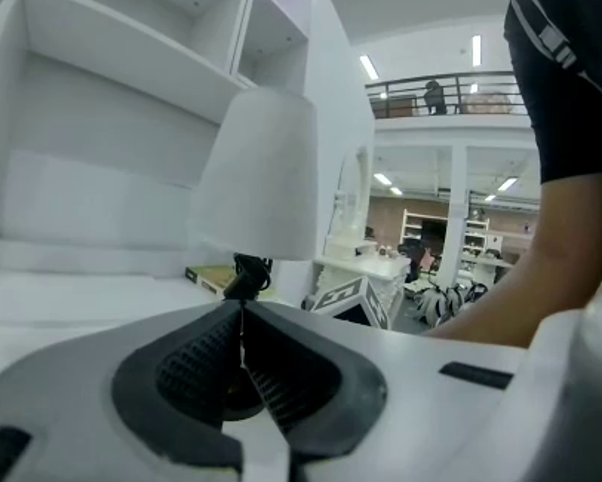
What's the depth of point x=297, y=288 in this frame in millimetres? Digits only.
1208
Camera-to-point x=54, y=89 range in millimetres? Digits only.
211
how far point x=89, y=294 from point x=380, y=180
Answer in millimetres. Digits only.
5954
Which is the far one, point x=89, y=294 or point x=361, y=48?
point x=361, y=48
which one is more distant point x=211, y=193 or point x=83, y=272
point x=83, y=272
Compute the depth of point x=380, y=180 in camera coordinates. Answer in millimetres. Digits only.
5535
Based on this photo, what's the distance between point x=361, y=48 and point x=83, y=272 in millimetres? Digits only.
5779
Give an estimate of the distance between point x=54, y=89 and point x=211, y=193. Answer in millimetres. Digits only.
487
